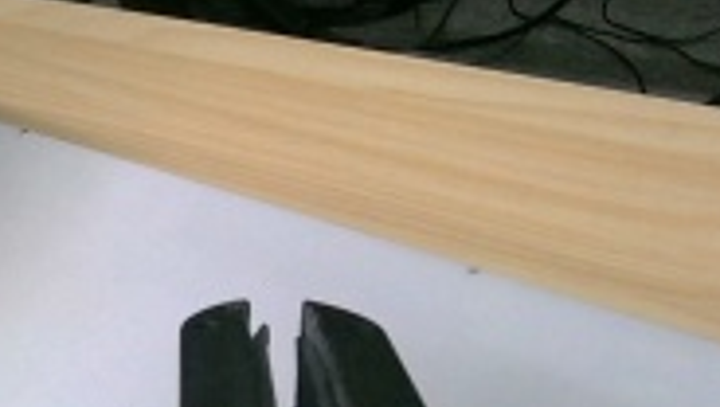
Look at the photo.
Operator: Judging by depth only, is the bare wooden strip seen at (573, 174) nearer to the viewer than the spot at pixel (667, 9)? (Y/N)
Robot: Y
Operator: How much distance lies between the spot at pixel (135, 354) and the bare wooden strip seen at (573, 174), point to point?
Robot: about 15.4 centimeters
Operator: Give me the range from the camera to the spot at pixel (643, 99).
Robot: about 31.4 centimeters
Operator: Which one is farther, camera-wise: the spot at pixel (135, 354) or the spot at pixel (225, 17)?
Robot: the spot at pixel (225, 17)
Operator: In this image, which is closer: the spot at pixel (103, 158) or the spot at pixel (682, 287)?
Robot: the spot at pixel (682, 287)
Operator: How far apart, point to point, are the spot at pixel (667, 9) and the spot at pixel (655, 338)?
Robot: about 119.0 centimeters
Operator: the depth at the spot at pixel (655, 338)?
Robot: about 22.8 centimeters
